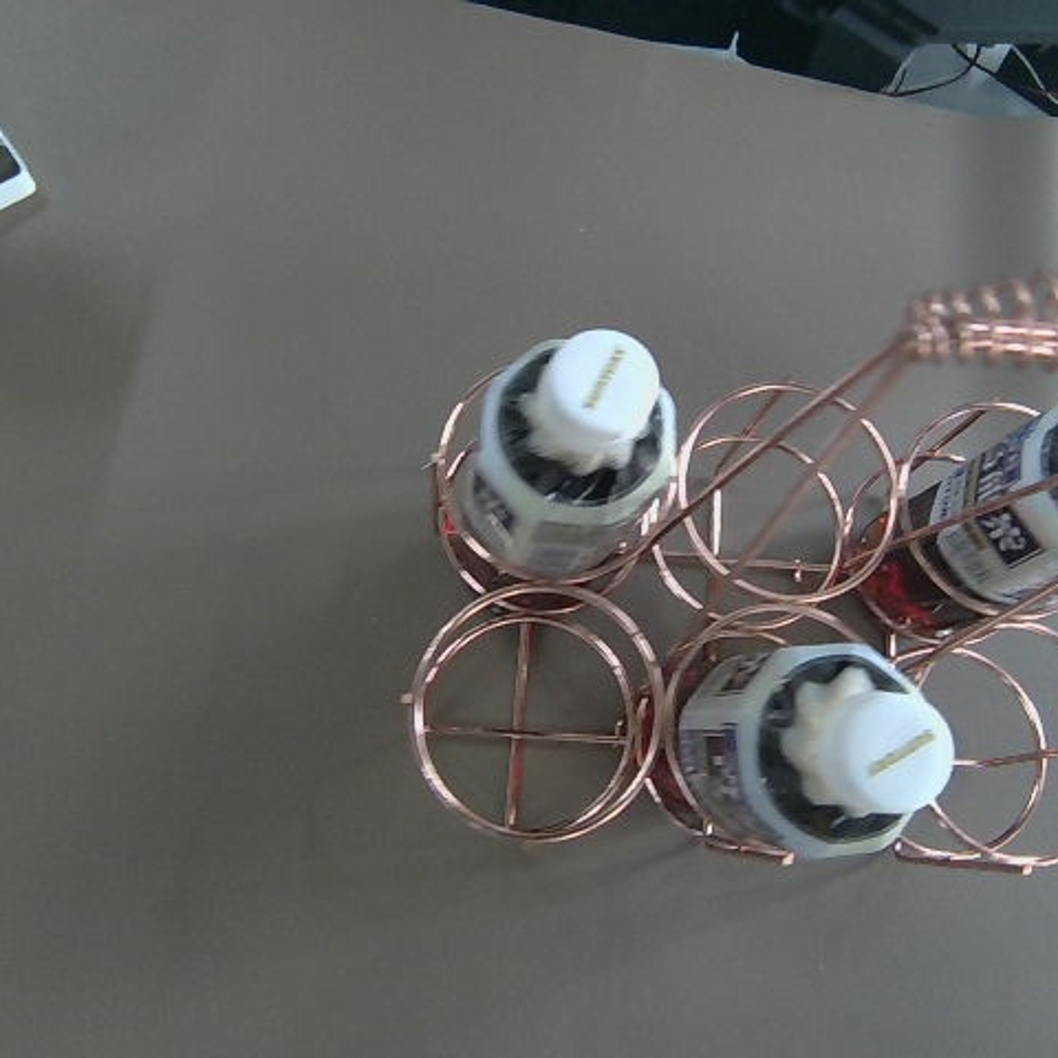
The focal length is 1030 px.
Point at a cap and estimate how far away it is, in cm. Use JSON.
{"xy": [589, 406], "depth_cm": 27.7}
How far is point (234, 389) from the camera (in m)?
0.485
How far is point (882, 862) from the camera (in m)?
0.470
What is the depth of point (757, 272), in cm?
54.7
